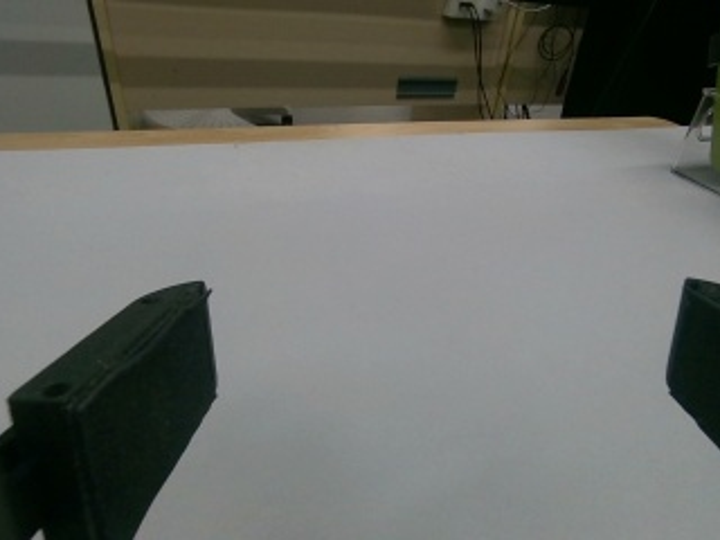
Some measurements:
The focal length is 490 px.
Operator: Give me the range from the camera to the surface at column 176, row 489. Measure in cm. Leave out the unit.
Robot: 15.4
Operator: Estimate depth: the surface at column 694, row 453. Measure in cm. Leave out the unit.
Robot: 17.6
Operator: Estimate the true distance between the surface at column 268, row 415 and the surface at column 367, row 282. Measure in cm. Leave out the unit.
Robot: 9.4
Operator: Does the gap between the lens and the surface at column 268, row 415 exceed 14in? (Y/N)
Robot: N
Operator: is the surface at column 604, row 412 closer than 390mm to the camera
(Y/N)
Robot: Y
